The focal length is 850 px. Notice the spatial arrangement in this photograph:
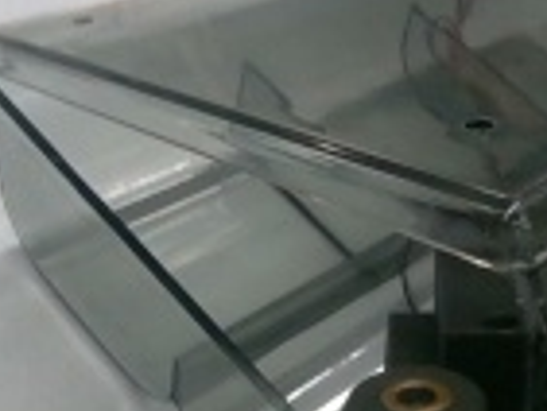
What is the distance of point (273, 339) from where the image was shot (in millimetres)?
187

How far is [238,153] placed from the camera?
0.125 meters

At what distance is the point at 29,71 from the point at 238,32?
0.039m

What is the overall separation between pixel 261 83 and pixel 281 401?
0.052 metres

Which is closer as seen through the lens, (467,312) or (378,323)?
(467,312)

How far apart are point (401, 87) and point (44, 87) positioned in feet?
0.226

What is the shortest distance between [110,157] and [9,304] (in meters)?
0.042

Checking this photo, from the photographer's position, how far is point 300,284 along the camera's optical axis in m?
0.199

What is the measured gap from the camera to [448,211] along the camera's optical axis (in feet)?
0.316

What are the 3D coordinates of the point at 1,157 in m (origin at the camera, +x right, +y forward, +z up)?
(-0.051, 0.180, 0.009)

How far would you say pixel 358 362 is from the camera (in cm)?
18.6

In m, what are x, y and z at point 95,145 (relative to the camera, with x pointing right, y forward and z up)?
(-0.039, 0.205, 0.013)

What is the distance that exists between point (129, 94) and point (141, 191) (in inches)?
2.80

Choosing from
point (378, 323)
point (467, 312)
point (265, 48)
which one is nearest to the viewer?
point (467, 312)

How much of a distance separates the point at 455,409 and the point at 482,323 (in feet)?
0.051

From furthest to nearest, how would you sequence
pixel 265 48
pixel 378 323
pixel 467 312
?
pixel 378 323, pixel 265 48, pixel 467 312

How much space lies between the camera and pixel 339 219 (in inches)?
8.49

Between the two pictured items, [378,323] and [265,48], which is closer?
[265,48]

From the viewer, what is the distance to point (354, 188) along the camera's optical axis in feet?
0.348

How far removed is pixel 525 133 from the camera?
0.367 ft

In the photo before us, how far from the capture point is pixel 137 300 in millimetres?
154

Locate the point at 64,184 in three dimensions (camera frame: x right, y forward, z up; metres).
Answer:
(-0.035, 0.155, 0.003)
